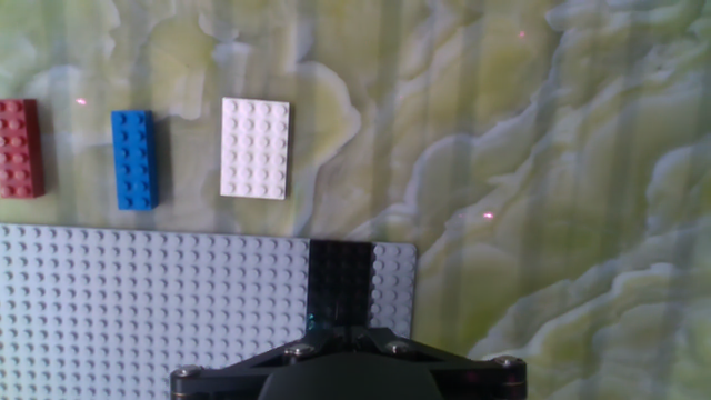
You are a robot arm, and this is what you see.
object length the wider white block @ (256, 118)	48 mm
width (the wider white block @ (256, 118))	32 mm
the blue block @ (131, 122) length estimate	47 mm
